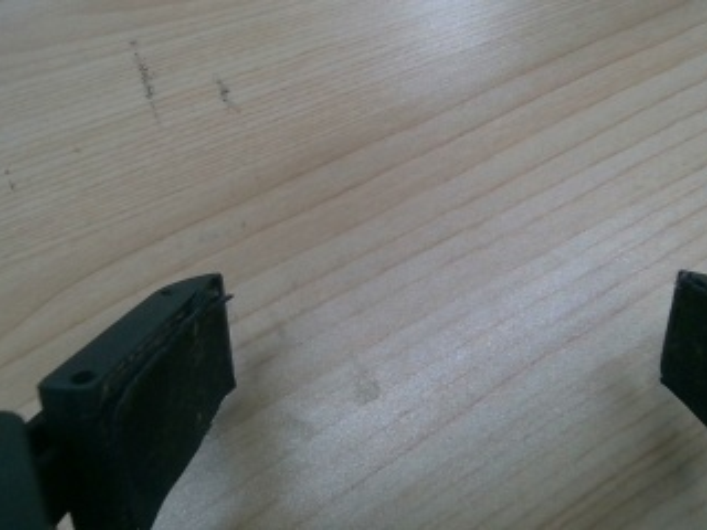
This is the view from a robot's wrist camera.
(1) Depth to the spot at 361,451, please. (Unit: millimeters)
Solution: 98 mm.
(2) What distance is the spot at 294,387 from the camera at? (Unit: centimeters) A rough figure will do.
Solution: 11 cm.
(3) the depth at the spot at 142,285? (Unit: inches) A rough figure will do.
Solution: 5 in.
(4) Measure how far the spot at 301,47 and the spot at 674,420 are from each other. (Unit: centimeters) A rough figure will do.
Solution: 15 cm.
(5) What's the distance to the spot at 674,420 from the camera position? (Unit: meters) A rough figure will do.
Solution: 0.09 m.
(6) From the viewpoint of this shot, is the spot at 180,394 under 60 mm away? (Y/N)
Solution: N.
